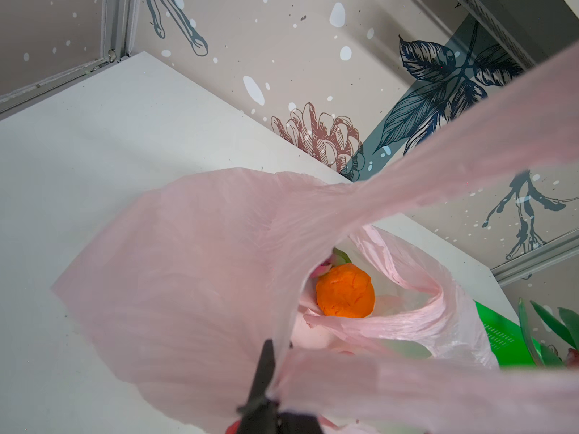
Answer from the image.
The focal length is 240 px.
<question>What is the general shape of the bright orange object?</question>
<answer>The bright orange object is roughly round.</answer>
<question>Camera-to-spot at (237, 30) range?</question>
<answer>46.5 cm</answer>
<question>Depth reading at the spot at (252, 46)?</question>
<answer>48.1 cm</answer>
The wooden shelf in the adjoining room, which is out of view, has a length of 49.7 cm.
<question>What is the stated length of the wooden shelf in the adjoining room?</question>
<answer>49.7 cm.</answer>
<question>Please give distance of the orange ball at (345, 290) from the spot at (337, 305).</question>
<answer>1.8 cm</answer>
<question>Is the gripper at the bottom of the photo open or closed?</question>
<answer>It appears closed.</answer>
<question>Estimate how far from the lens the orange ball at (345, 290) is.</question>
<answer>26.4 cm</answer>
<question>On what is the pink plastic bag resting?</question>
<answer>On a white surface.</answer>
